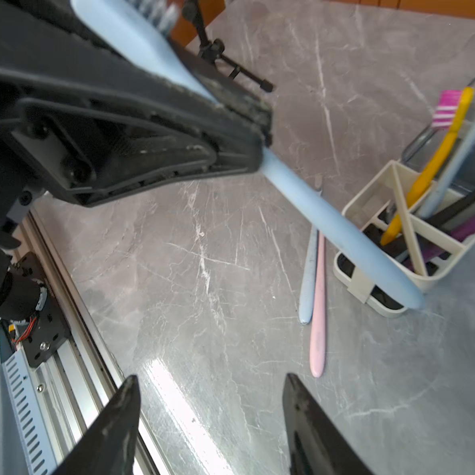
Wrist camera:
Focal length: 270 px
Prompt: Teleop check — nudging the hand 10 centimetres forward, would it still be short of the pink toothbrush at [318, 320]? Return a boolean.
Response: true

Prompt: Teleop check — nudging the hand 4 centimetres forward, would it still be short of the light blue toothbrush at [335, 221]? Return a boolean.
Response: false

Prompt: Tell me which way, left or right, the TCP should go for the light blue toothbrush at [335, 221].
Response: I'm going with right.

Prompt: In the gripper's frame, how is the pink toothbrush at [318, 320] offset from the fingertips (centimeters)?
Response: The gripper should go 11.4 centimetres right, 12.1 centimetres down and 16.3 centimetres forward.

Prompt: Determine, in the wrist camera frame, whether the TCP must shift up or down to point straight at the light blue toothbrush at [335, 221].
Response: Should be up.

